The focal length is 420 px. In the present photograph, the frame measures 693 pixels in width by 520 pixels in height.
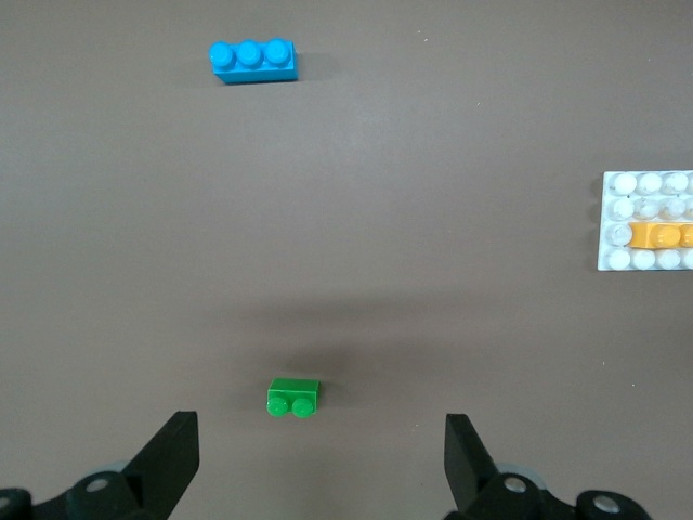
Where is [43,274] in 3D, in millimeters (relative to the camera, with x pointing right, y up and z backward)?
(-413, -13, -561)

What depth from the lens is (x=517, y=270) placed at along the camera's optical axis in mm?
552

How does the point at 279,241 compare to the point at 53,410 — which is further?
the point at 53,410

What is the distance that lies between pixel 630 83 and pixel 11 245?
82.6 cm

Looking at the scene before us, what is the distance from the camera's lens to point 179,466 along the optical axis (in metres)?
0.13

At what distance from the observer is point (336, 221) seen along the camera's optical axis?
545 millimetres

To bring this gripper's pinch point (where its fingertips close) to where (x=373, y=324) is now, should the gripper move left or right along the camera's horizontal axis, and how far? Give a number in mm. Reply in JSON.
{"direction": "right", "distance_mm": 41}

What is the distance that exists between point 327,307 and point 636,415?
45.5 centimetres

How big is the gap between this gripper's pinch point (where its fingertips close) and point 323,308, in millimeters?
398

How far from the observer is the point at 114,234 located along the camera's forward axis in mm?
552

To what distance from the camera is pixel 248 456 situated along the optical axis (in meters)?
0.60

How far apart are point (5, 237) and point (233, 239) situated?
0.30 metres

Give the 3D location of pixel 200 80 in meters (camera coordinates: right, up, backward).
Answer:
(-0.187, 0.231, -0.523)

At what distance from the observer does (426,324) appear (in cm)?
56.3

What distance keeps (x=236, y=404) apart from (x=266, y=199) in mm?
287

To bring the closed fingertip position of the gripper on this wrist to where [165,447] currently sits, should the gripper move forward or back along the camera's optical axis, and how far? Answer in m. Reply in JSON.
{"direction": "back", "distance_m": 0.040}

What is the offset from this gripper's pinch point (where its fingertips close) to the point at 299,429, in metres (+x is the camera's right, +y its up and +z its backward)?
(-0.061, -0.169, -0.424)

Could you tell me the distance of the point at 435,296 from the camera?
558mm

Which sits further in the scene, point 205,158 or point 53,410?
point 53,410

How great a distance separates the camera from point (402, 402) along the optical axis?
58.0 centimetres

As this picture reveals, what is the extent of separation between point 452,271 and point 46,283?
0.55 meters

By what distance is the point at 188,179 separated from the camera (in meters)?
0.54

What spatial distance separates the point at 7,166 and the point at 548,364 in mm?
764

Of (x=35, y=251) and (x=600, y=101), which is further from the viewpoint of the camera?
(x=35, y=251)

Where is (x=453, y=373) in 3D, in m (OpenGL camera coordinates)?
(0.141, -0.148, -0.573)
